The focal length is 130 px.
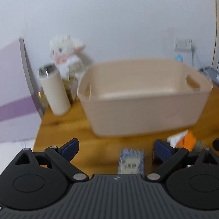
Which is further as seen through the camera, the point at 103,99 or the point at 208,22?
the point at 208,22

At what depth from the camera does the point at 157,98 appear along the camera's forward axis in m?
0.200

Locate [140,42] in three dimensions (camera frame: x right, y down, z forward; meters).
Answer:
(0.151, -0.335, 0.553)

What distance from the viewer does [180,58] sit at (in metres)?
0.538

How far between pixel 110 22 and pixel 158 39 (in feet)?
0.857

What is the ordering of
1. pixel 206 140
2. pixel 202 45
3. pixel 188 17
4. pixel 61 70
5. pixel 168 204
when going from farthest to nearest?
pixel 202 45 → pixel 188 17 → pixel 61 70 → pixel 206 140 → pixel 168 204

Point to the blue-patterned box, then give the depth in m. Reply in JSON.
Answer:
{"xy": [131, 161], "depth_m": 0.212}

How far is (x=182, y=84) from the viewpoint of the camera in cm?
34.2

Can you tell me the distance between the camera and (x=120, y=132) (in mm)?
267

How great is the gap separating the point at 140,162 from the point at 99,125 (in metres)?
0.108

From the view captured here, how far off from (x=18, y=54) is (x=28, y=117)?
0.325m

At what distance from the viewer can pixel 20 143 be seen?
624mm

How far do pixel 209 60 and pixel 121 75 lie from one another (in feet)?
2.526

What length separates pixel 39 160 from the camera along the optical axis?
0.282 ft

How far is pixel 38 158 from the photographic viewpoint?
85 mm

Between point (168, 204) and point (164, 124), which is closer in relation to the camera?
point (168, 204)

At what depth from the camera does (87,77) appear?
322mm

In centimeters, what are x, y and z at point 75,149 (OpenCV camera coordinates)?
(-3.8, 4.4, 13.1)
